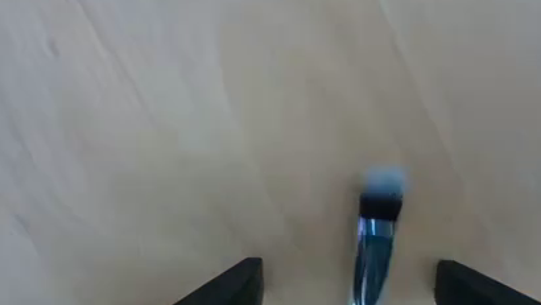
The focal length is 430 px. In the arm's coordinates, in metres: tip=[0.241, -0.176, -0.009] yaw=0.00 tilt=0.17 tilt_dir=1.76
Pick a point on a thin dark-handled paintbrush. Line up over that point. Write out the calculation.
Thin dark-handled paintbrush: at (364, 277)
Where the gripper would land: (348, 276)
Gap right in the picture ≈ 0.004 m
Gap up in the picture ≈ 0.001 m
Picture right, in the arm's axes = (cos(yaw), sin(yaw)) = (cos(0.00), sin(0.00)) = (1.000, 0.000)
Picture up, in the arm's axes = (-sin(yaw), cos(yaw)) = (0.000, 1.000)
Move = gap right * picture right + gap up * picture up = 0.004 * (1.000, 0.000) + 0.001 * (0.000, 1.000) = (0.004, 0.001) m
New position = tip + move = (0.241, -0.176) + (0.004, 0.001) = (0.245, -0.175) m
Distance to move = sqrt(0.004^2 + 0.001^2) = 0.004 m
Lined up to begin with (within 0.02 m)? 0.004 < 0.02, so yes
